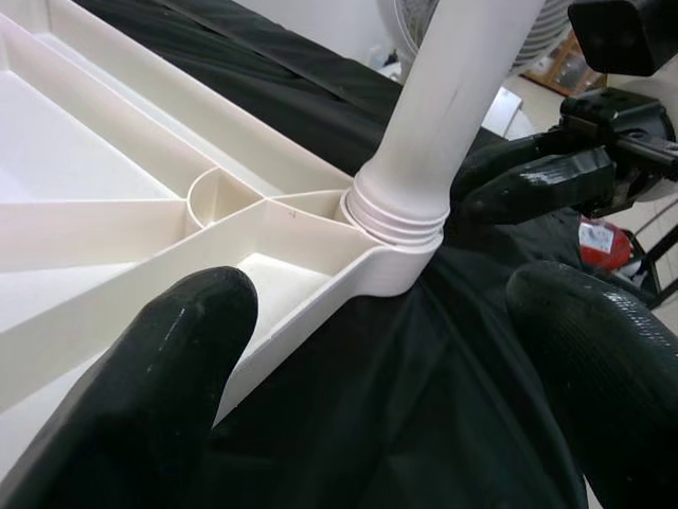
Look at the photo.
Prompt: How far does point (410,85) lie from the point of view of this shot (centimetres)?
Response: About 18.8 cm from the camera.

Prompt: What's the straight distance from point (592,446) over to point (417,339) (centimetres)?
Response: Around 13.5 cm.

Prompt: Which of point (600,373) and point (521,294) is at the greater distance from the camera?
Response: Point (521,294) is deeper.

Prompt: Please tell me the depth of point (250,52) as seen from the camera. I need it in centimetres.
Response: It's about 45.0 cm away.

Prompt: What margin of depth does point (654,144) have over point (592,446) (centimetres)?
Response: Just about 13.5 cm.

Prompt: Estimate the distance from the camera to point (417,339). I need it in centimetres.
Response: Around 20.4 cm.

Prompt: What is the distance between point (250,52) and point (654,144), measured point to point (centimetres)?
Response: approx 38.1 cm

Prompt: How distant is point (600,373) from point (521,294) (centimetres)?
Response: Close to 2.4 cm.

